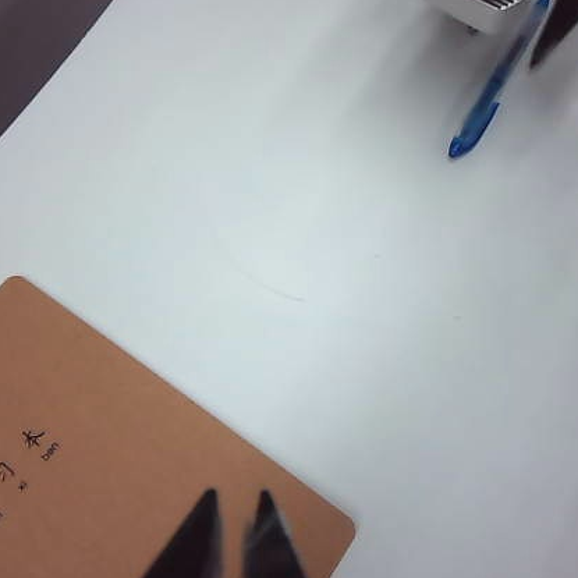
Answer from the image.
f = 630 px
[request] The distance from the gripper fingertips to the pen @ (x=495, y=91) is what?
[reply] 14.9 inches
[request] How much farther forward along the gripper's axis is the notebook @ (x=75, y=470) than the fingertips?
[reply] 7.1 inches
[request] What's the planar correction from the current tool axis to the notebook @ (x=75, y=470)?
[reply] left: 4.4 inches, down: 7.3 inches
